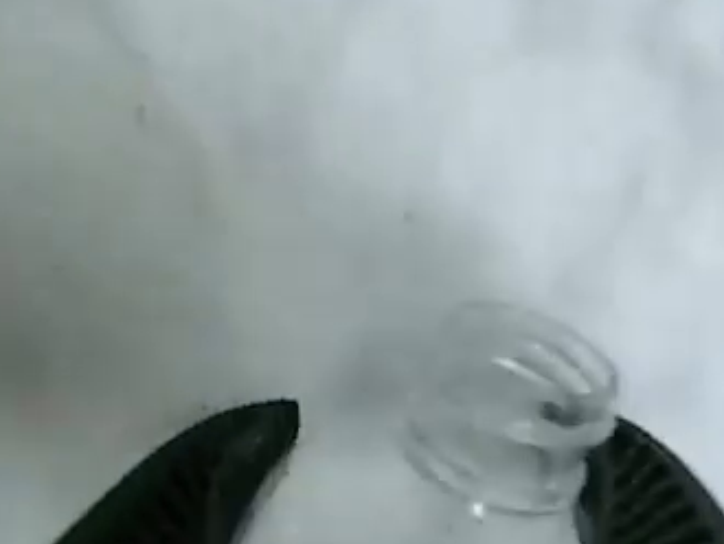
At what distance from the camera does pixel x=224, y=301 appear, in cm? approx. 13.4 cm
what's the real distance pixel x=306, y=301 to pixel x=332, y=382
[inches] approx. 0.5 in
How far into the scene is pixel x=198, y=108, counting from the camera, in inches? approx. 4.9 in
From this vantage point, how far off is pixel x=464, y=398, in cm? approx. 13.6 cm
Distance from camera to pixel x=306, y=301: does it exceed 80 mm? yes
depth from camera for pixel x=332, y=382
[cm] approx. 13.7 cm
